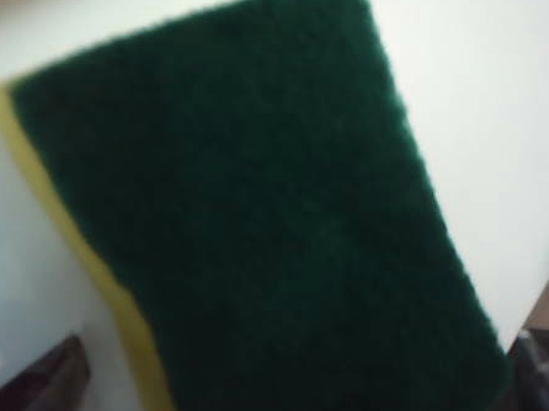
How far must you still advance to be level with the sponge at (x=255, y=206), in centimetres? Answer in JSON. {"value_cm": 3.5}
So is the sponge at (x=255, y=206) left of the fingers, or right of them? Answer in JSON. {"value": "left"}
